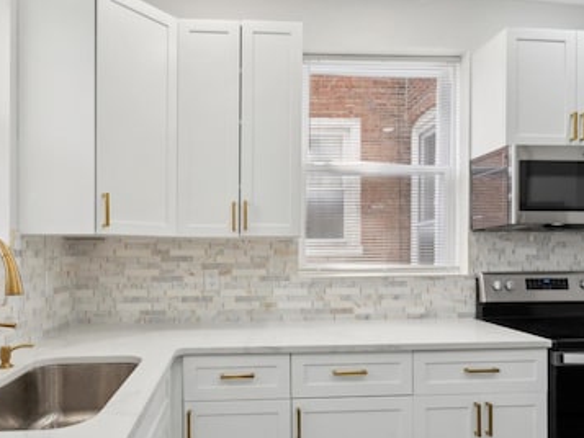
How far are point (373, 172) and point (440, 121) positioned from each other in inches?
20.5

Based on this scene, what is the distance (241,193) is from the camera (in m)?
2.30

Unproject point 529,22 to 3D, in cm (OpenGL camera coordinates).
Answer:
(135, 112, -292)

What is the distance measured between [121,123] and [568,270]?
8.37ft

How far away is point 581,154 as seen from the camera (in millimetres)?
2510

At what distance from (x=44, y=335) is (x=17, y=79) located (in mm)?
1112

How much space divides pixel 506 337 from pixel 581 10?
2.05m

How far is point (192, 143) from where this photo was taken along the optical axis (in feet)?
7.46

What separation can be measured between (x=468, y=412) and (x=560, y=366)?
44cm

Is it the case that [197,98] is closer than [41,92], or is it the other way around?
[41,92]

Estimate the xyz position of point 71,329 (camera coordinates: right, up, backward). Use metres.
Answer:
(-1.12, -0.56, -2.30)

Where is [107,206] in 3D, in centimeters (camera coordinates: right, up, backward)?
(-78, 5, -197)

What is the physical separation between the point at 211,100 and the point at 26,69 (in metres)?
0.79

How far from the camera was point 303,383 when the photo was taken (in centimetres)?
199

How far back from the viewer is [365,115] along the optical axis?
2.87 meters

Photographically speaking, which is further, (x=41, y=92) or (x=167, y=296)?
(x=167, y=296)

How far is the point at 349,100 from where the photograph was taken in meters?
2.86

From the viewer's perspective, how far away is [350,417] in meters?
2.01

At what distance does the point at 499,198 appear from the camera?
251cm

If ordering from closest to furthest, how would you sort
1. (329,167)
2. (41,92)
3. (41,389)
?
(41,389), (41,92), (329,167)

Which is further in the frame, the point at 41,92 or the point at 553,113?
the point at 553,113

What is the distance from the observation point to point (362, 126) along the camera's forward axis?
9.38 feet

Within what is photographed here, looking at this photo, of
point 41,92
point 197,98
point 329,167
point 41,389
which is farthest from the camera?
point 329,167
